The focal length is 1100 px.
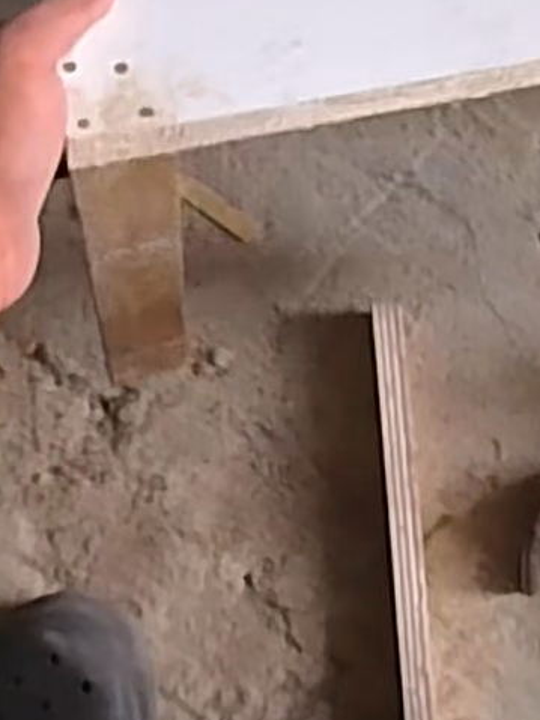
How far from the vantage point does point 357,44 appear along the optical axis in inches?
16.22

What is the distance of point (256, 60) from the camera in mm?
408

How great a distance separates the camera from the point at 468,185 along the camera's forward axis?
70.1 cm

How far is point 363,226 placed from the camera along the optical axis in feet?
2.320

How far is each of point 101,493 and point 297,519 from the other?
0.404 feet

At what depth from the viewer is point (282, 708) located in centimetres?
67.5

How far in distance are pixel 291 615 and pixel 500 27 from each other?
39.8 cm

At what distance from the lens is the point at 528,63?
0.414 m

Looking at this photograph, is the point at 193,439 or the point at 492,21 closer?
the point at 492,21

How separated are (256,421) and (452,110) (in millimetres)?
240

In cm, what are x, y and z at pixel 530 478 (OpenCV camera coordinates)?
(16.3, 7.4, 67.4)

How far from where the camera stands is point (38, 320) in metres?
0.721

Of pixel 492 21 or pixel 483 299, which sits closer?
pixel 492 21

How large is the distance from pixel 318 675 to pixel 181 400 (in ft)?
0.621

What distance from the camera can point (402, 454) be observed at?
660 millimetres

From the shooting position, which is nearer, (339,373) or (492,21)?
(492,21)

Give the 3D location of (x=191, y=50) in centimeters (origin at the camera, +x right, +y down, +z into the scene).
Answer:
(-2.8, -11.5, 41.0)

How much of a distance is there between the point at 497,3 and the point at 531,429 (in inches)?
12.79

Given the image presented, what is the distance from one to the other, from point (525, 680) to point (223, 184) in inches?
14.38

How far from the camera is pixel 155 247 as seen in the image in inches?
18.31

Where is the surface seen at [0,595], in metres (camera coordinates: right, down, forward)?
(-0.162, 0.144, 0.703)
